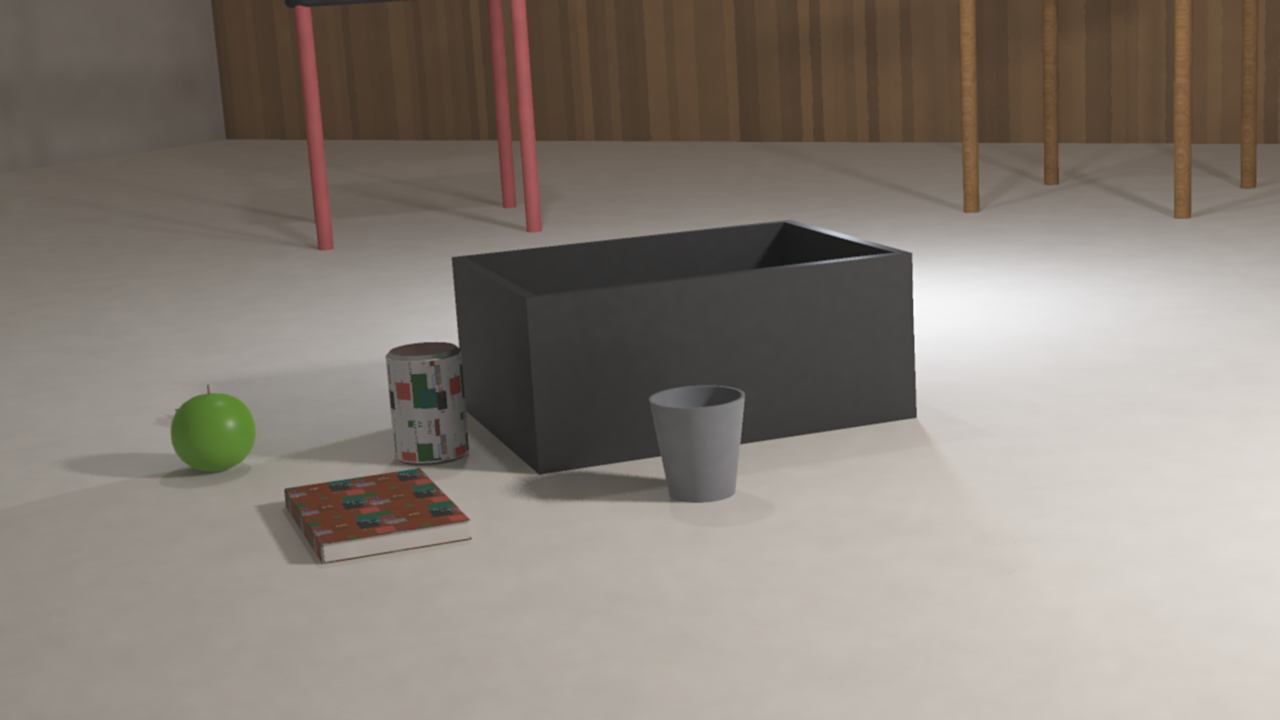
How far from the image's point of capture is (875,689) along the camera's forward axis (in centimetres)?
116.5

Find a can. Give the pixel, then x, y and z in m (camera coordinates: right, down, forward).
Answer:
(427, 403), at (-0.206, 0.042, 1.750)

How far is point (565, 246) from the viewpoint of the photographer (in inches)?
77.93

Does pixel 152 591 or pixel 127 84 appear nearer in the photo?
pixel 152 591

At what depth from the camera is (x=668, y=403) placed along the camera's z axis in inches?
64.18

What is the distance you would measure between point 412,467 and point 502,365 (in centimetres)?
13.5

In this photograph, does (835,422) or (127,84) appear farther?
(127,84)

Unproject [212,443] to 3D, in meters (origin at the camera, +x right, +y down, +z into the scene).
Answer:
(-0.416, 0.081, 1.754)

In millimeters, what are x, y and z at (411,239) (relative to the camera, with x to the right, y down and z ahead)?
(-420, -222, 3318)

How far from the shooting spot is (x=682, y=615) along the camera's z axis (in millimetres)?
1318

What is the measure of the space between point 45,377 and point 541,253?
0.736 m

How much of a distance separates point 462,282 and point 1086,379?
2.232ft

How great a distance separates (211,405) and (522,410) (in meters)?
0.307

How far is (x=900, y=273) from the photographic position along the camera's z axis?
5.897 ft

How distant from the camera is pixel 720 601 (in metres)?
1.342

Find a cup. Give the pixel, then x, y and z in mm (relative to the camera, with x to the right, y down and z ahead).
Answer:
(699, 440), at (52, 70, 1569)

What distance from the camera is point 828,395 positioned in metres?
1.796

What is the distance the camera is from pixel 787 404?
178.3 cm

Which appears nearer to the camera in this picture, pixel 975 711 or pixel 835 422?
pixel 975 711
